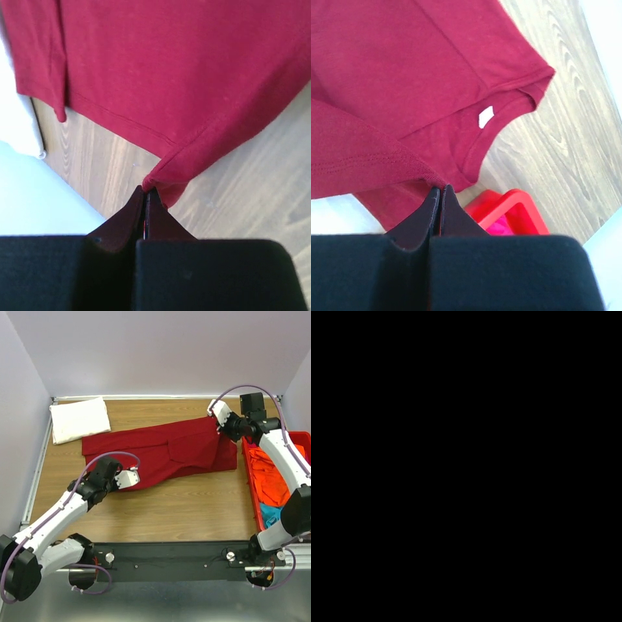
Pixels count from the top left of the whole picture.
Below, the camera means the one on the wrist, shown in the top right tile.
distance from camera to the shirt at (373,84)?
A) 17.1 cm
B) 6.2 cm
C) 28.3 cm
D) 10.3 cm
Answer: C) 28.3 cm
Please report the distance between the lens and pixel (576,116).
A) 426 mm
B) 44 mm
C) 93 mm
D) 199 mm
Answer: A) 426 mm
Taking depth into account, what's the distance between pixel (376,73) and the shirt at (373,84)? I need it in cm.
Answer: 1.3 cm
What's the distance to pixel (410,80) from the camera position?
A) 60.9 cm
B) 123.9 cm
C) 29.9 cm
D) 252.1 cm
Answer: C) 29.9 cm
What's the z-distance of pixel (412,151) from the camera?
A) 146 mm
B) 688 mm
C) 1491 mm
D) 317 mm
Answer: D) 317 mm
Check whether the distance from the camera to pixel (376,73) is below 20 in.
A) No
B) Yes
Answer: B) Yes
